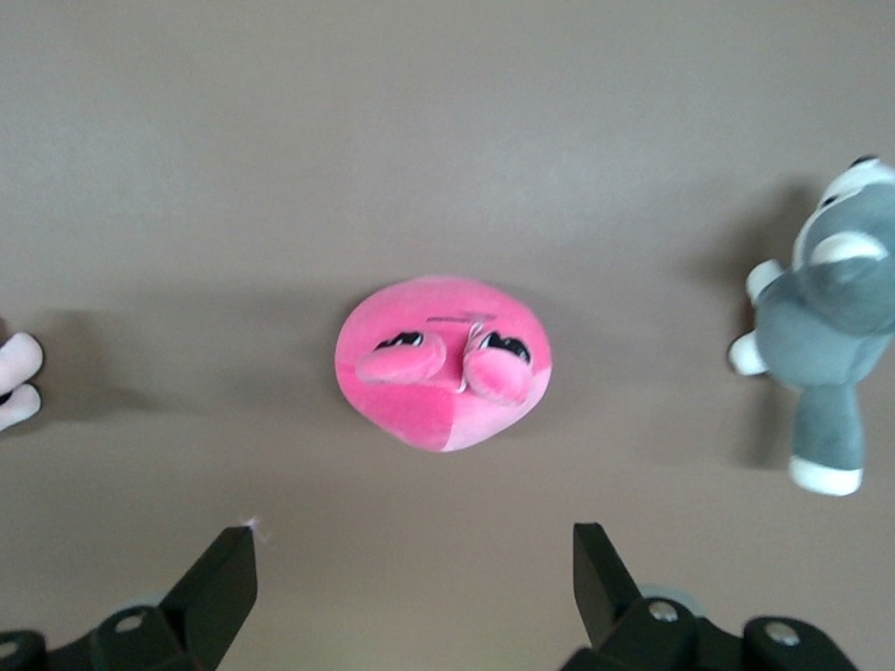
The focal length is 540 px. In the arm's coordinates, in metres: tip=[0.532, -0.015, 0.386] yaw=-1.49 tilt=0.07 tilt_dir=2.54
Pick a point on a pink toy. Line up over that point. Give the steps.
Pink toy: pixel (442, 357)
Spot straight below the gripper: (447, 366)
Offset right in the image ~ -0.001 m
Offset up in the image ~ 0.011 m
Image right, in the arm's axes = (cos(yaw), sin(yaw)) = (cos(-1.49), sin(-1.49)) = (0.081, -0.997)
Image up, in the arm's axes = (-sin(yaw), cos(yaw)) = (0.997, 0.081)
Move = offset right * image right + offset up * image up = -0.001 * (0.081, -0.997) + 0.011 * (0.997, 0.081) = (0.011, 0.002) m
New position = tip + move = (0.532, -0.015) + (0.011, 0.002) = (0.543, -0.013) m
Length of the move = sqrt(0.011**2 + 0.002**2) = 0.011 m
Already lined up (within 0.02 m)? 0.011 < 0.02, so yes
